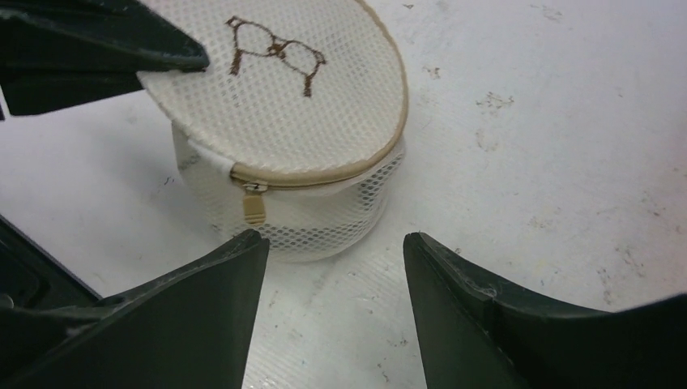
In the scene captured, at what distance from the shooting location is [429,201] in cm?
31.5

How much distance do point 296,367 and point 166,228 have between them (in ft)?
0.538

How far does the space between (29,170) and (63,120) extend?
5.9cm

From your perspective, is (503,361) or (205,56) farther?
(205,56)

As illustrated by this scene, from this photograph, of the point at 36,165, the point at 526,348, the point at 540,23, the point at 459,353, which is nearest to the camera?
the point at 526,348

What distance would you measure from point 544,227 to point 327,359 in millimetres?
214

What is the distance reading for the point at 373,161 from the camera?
18.4 centimetres

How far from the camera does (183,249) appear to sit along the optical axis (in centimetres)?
30.5

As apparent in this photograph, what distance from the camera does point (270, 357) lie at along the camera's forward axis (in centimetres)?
27.2

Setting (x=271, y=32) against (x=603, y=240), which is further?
(x=603, y=240)

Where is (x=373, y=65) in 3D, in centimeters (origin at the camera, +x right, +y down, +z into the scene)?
(1.9, -7.8, 21.3)

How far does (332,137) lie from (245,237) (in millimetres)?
73

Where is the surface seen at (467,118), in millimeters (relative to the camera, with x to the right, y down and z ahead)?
(124, -74, 344)

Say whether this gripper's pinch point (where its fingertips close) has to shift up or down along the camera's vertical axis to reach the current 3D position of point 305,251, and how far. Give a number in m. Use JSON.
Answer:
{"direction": "down", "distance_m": 0.024}

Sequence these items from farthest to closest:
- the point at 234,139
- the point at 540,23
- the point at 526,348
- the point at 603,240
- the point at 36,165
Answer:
the point at 540,23 > the point at 36,165 > the point at 603,240 > the point at 234,139 > the point at 526,348

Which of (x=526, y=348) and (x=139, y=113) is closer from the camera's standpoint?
(x=526, y=348)

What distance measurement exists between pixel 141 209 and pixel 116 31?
0.213 meters

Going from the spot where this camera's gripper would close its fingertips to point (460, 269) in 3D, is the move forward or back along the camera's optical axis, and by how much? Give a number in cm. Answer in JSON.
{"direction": "back", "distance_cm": 5.2}

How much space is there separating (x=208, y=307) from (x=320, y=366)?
21.0 cm

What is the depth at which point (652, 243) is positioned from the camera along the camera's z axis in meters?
0.295

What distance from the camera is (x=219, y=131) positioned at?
156 millimetres

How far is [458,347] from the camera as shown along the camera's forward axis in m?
0.085

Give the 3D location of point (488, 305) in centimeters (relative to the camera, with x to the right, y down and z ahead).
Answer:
(3.0, 2.2, 7.0)

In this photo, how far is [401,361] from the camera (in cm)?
26.8

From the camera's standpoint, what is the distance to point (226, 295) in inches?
3.99

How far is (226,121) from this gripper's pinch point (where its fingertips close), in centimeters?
7.2

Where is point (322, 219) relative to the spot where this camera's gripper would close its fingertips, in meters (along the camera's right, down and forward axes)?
(-0.009, -0.002, 0.081)
